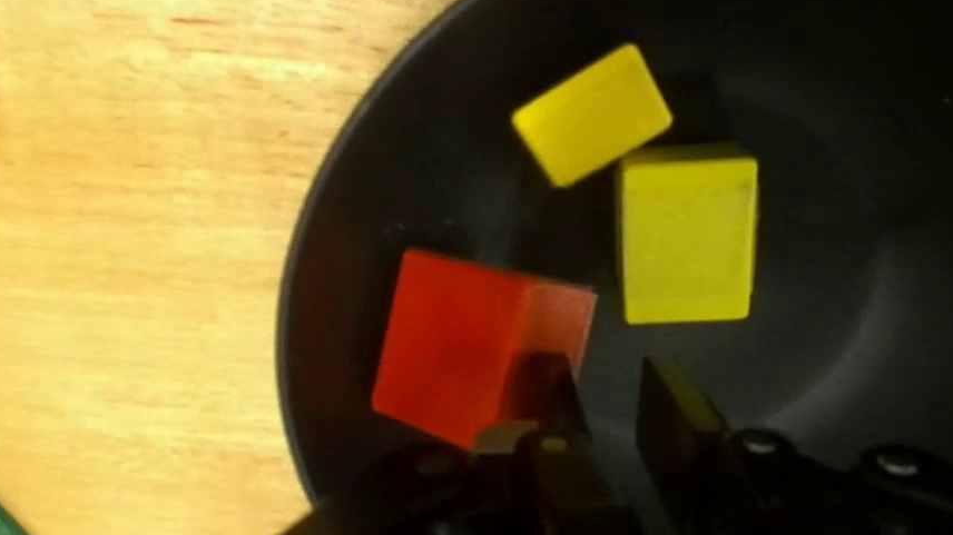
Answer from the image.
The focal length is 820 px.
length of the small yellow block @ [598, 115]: 3 cm
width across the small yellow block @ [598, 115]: 2 cm
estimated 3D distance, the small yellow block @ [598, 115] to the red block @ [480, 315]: 5 cm
